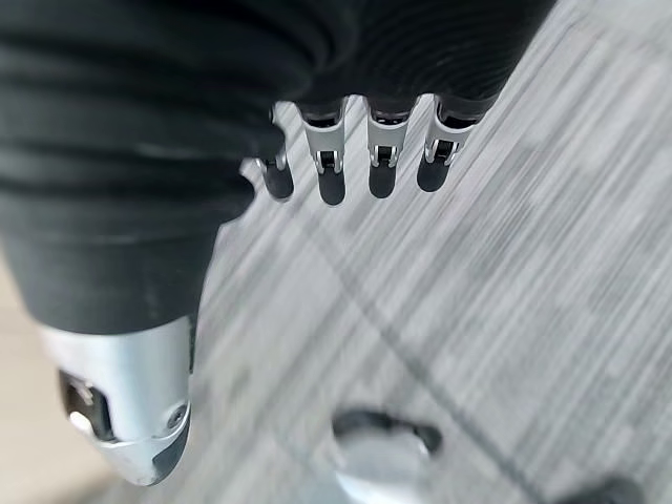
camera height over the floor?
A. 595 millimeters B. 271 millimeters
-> A
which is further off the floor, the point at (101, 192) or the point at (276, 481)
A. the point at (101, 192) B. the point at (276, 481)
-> A
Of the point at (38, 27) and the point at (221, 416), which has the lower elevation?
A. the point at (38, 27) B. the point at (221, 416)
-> B
